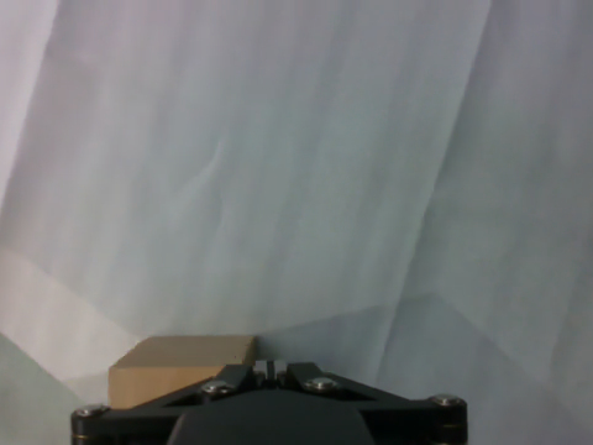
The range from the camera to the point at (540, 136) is 0.300 metres.
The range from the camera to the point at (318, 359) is 0.299 metres.
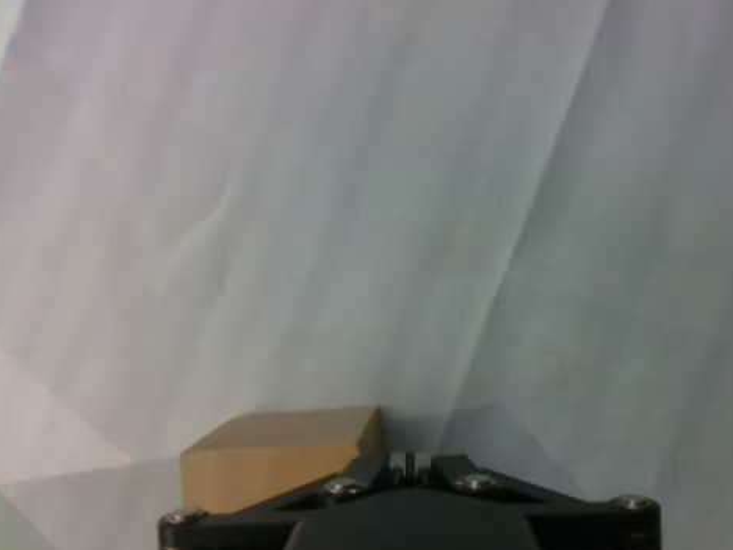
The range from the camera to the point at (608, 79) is 0.278 metres.
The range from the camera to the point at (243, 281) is 0.291 metres.
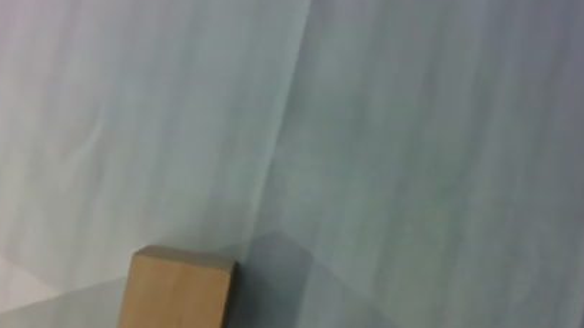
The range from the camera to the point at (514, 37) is 0.446 metres.
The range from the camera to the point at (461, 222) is 0.439 metres.
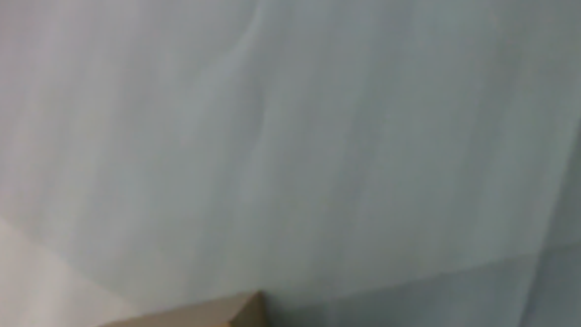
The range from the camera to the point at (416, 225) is 0.302 metres.
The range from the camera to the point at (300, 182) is 0.304 metres.
